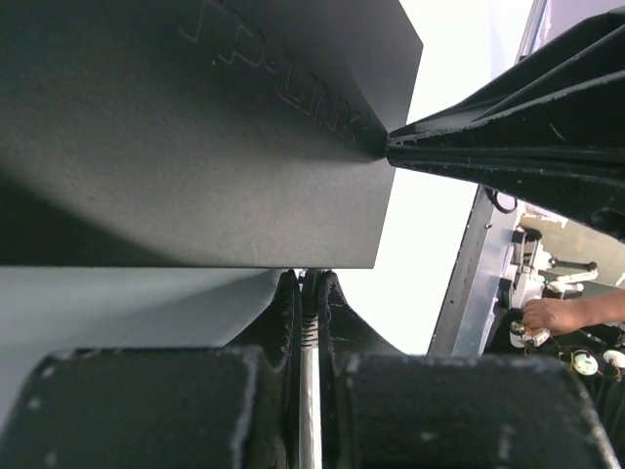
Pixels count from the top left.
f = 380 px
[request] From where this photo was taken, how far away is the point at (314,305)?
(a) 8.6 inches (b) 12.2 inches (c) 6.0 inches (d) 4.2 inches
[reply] d
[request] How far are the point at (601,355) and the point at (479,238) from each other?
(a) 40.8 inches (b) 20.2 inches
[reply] b
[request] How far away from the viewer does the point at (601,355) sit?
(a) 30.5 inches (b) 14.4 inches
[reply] a
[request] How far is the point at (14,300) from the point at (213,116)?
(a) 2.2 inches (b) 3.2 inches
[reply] a
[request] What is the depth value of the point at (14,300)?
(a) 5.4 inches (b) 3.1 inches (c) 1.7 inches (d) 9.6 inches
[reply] b
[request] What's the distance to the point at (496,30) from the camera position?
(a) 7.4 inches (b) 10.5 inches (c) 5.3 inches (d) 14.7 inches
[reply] d
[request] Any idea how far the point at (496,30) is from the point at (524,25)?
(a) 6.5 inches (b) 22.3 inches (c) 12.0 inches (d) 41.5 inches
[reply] a
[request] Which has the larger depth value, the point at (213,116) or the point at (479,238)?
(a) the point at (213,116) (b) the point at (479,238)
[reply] b
